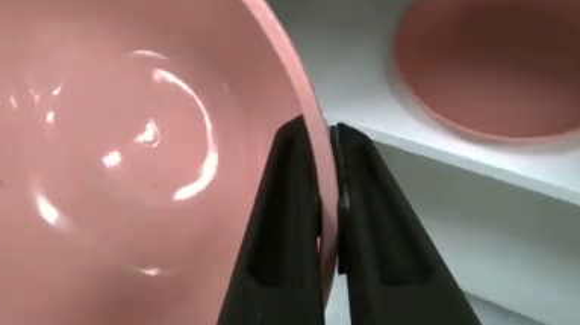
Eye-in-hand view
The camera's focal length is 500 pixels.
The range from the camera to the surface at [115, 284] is 17.0 centimeters.
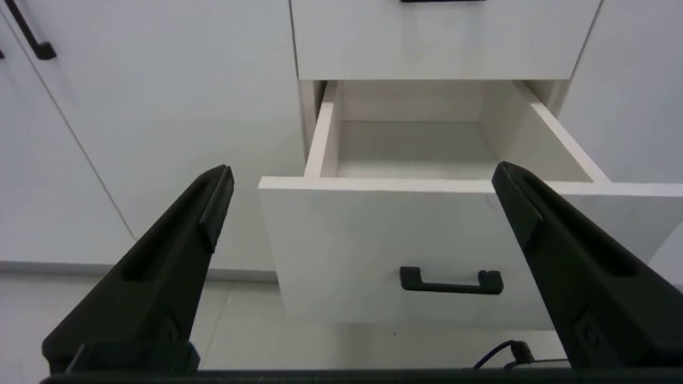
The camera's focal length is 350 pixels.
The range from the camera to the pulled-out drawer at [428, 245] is 32.7 centimeters.
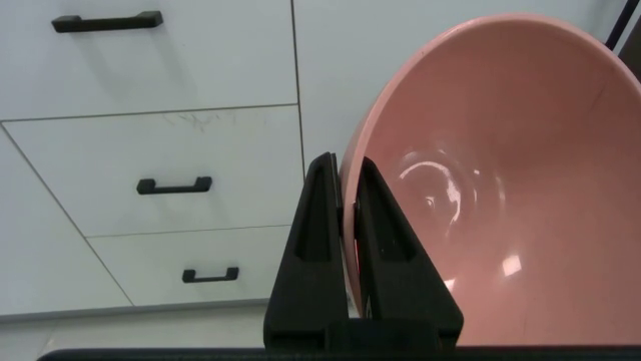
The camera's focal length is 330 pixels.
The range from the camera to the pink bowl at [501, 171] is 17.8 centimeters.
